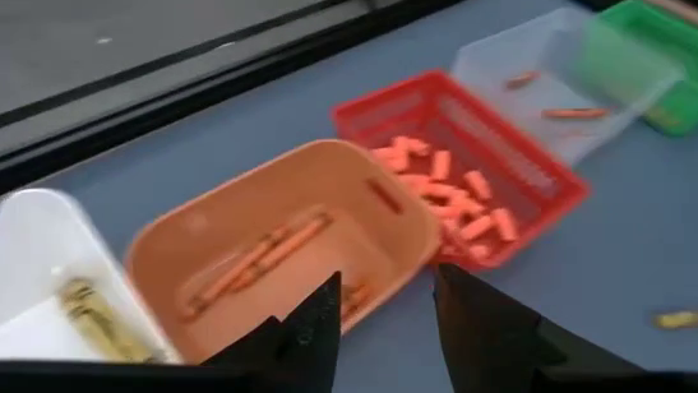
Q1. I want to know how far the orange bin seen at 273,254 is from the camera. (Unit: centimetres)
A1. 26.7 centimetres.

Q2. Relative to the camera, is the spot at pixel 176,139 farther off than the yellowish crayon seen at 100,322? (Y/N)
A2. Y.

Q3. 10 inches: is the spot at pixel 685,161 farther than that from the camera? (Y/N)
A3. Y.

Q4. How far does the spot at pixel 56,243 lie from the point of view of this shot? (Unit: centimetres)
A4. 21.1 centimetres.

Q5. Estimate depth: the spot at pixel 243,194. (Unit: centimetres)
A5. 24.4 centimetres.

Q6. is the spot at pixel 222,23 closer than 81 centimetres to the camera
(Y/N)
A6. N.

